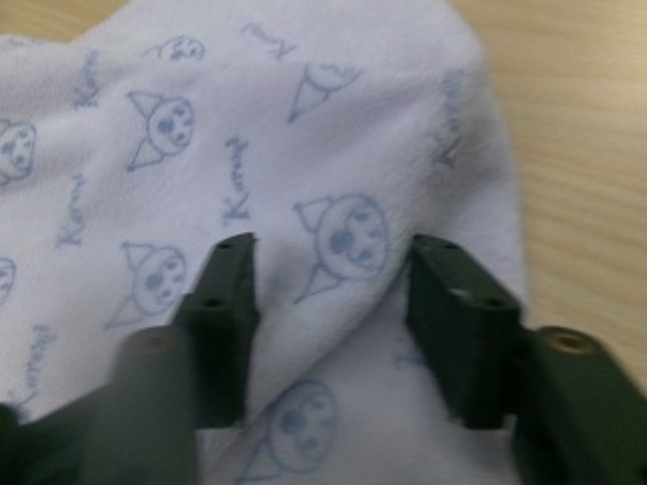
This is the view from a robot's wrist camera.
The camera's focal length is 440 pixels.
Checking the spot at pixel (221, 332) against the spot at pixel (645, 87), the farther from the camera turns out to be the spot at pixel (645, 87).
Depth comparison of the spot at pixel (540, 358) and the spot at pixel (94, 93): the farther is the spot at pixel (94, 93).
In the comparison between the spot at pixel (207, 51) and the spot at pixel (530, 231), the closer to the camera is the spot at pixel (530, 231).
The spot at pixel (144, 110) appears at a camera distance of 6.5 inches.
